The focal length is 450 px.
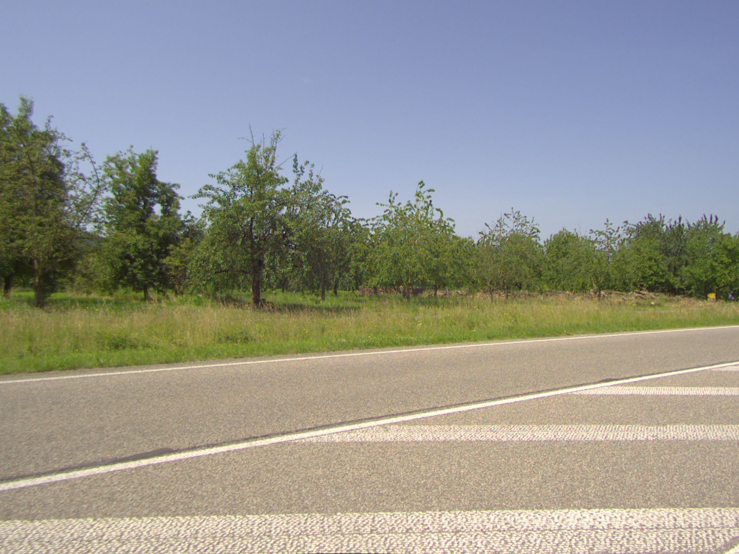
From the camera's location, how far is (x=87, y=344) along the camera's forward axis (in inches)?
363

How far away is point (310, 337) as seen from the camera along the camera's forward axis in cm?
1045

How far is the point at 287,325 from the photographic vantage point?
11938 mm

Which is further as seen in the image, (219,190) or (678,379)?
(219,190)

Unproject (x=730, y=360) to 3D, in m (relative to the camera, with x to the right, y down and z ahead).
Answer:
(7.21, 1.61, 9.41)

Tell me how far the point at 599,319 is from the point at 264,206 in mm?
13951

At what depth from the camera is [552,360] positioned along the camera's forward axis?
8.88 meters

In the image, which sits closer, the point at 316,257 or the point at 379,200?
the point at 316,257

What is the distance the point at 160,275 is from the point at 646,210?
174 ft

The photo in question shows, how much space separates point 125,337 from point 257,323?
338cm

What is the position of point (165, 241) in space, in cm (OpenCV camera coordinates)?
(-1123, -188, 2458)

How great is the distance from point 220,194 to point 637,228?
5172 cm

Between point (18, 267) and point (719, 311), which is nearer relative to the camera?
point (18, 267)

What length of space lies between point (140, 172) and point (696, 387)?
2622cm

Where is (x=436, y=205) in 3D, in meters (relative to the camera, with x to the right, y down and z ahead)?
(3.80, -3.93, 26.26)

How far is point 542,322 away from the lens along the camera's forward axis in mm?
14897

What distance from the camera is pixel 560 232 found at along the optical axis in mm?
50240

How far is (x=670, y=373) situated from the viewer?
26.2ft

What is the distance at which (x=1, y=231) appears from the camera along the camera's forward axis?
14.5 meters

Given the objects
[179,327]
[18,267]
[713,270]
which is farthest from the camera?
[713,270]

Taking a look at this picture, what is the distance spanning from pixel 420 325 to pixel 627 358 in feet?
19.4

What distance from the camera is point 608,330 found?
47.7ft

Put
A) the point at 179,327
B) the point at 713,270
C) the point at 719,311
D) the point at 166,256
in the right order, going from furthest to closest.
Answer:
1. the point at 713,270
2. the point at 719,311
3. the point at 166,256
4. the point at 179,327
